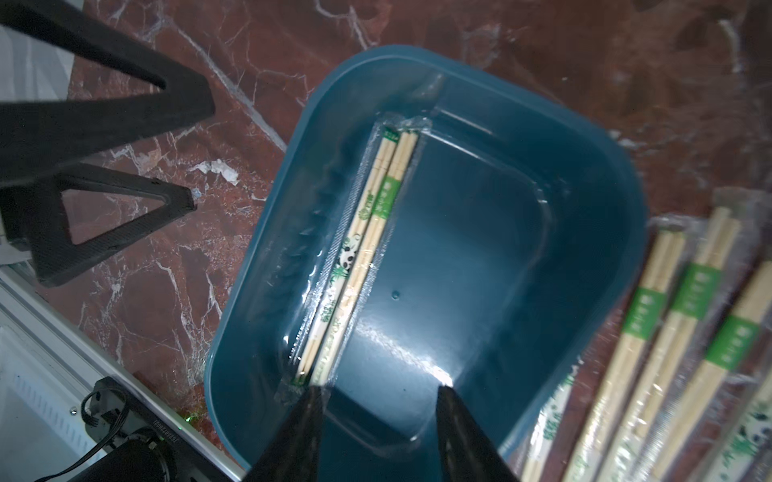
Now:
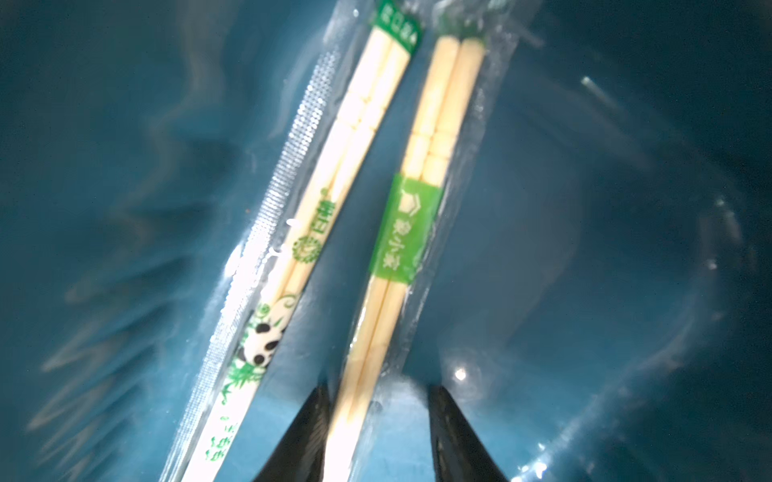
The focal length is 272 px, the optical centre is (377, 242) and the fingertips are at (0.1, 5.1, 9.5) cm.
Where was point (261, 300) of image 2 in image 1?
[346, 236]
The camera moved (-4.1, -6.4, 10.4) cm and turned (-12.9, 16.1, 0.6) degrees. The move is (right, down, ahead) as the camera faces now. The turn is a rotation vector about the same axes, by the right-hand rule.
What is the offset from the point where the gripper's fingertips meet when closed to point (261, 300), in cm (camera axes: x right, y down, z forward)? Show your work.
Match in image 1: (346, 236)
Lens distortion: small
With the camera's turn undone = (346, 236) rotated by (12.9, -16.1, -0.6) degrees = (261, 171)
Parallax in y = 171 - 300 = -129 px
Pixels from centre = 171 - 242 = -71 px
Depth = (focal length × move down - pixels from centre × move ahead) / parallax = (272 × (-6.4) - (-71) × 10.4) / (-129) = (-1740.8 - (-738.4)) / (-129) = -1002.4 / (-129) = 7.8 cm
Right of the camera ≈ -3.3 cm
Down from the camera ≈ 1.5 cm
Offset = (right, down, depth) - fingertips = (-3.3, 1.5, 7.8) - (0.1, 5.1, 9.5) = (-3.4, -3.6, -1.7) cm
Between the fingers? no
